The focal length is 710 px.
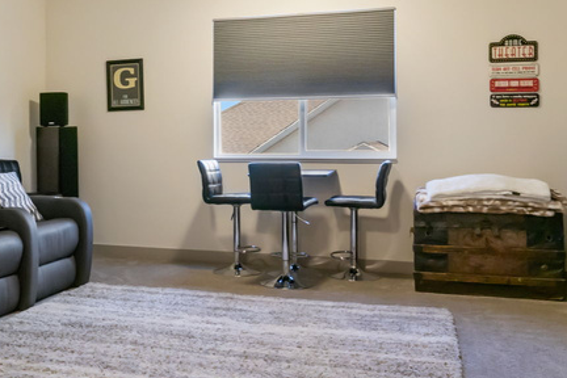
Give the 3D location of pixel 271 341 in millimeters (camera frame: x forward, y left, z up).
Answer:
(3579, 76, -749)

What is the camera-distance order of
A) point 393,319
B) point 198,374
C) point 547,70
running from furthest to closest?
point 547,70
point 393,319
point 198,374

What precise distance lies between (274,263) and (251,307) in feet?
5.32

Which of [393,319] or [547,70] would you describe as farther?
[547,70]

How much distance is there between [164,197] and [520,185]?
279 centimetres

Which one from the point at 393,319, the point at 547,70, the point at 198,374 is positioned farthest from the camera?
the point at 547,70

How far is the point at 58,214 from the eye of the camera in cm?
460

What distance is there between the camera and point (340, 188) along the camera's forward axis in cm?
585

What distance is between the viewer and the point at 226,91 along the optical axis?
5961 mm

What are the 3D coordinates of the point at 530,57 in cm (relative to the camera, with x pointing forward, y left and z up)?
(553, -175, 96)

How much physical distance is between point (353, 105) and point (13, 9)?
242 inches

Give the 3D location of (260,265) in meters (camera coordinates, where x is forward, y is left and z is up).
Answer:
(5.83, 0.21, -0.62)

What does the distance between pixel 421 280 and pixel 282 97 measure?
1.84 m

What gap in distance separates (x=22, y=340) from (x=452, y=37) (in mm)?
3869

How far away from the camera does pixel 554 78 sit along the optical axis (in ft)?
18.1

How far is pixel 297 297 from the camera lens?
4.69m

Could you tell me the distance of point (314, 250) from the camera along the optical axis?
589 centimetres

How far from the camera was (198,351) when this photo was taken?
3366mm

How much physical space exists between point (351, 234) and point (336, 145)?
17.5ft

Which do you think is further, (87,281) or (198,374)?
(87,281)

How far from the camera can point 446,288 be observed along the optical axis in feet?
16.7

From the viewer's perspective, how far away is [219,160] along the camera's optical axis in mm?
6039

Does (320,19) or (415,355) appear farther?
(320,19)
